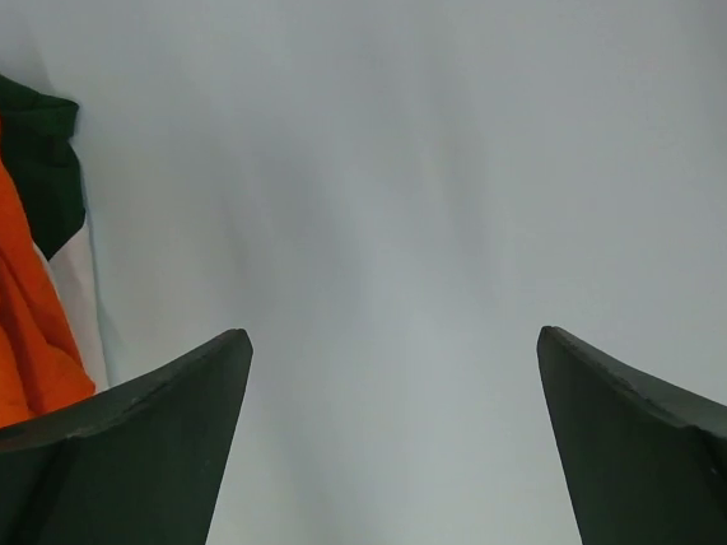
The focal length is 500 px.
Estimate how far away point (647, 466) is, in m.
0.086
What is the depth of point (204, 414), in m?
0.114
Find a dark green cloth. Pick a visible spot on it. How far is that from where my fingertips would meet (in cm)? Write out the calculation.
Where the fingertips would meet: at (391, 342), depth ≈ 14.9 cm
Dark green cloth: at (38, 122), depth ≈ 26.9 cm
Ahead = object depth - fingertip depth = 26.9 - 14.9 = 12.0 cm
Right of the fingertips ≈ -19.4 cm
Down from the fingertips ≈ -10.5 cm
Distance = √(ahead² + right² + down²) = √(12.0² + (-19.4)² + (-10.5)²) = 25.1 cm
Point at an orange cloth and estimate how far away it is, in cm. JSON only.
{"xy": [35, 375], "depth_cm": 24.2}
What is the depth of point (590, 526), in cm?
11.2
